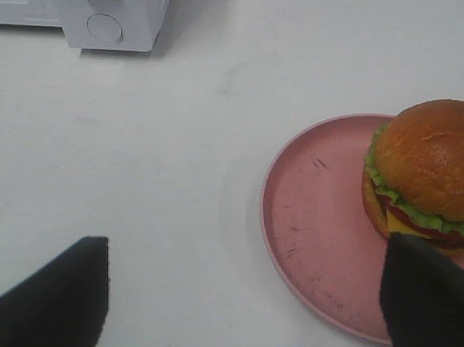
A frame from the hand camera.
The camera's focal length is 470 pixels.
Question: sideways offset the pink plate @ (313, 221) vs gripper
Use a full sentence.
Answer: The off-center distance of the pink plate @ (313, 221) from the gripper centerline is 6.1 cm to the right.

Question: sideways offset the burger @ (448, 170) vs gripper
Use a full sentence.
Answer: The off-center distance of the burger @ (448, 170) from the gripper centerline is 13.8 cm to the right.

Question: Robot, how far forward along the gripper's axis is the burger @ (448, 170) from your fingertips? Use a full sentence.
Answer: Ignoring sideways offset, the burger @ (448, 170) is ahead of the fingertips along the gripper's axis by 18.3 cm.

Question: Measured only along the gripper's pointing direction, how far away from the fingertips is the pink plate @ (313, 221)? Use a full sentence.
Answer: The gripper's remaining advance to be level with the pink plate @ (313, 221) is 24.0 cm.

